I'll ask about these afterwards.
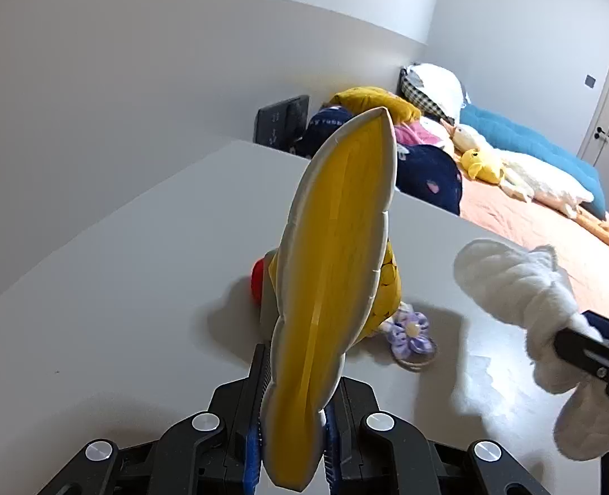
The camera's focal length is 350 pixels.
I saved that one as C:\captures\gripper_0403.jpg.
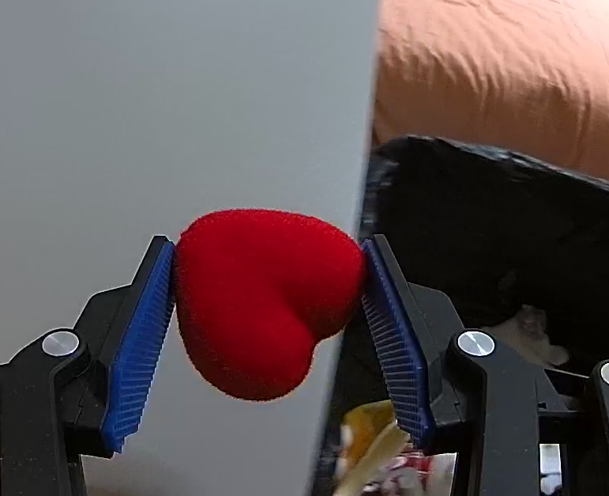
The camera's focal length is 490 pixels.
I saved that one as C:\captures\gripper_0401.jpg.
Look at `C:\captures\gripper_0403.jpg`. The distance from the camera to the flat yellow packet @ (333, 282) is 0.074 m.
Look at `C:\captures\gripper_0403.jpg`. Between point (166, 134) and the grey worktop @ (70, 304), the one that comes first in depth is the grey worktop @ (70, 304).
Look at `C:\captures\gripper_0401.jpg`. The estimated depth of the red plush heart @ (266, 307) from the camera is 0.106 m.
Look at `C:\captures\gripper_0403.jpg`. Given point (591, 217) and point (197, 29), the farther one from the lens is point (591, 217).
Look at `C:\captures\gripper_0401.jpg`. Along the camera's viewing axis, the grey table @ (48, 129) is 0.246 m out.
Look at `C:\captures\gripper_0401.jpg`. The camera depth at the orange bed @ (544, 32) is 0.841 m.
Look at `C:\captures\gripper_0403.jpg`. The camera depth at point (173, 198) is 0.338 m.
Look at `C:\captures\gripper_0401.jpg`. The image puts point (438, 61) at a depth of 0.785 m.
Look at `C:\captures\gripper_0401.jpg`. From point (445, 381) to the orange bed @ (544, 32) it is 0.998 m.
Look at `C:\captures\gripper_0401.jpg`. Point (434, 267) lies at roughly 0.436 m from the camera.
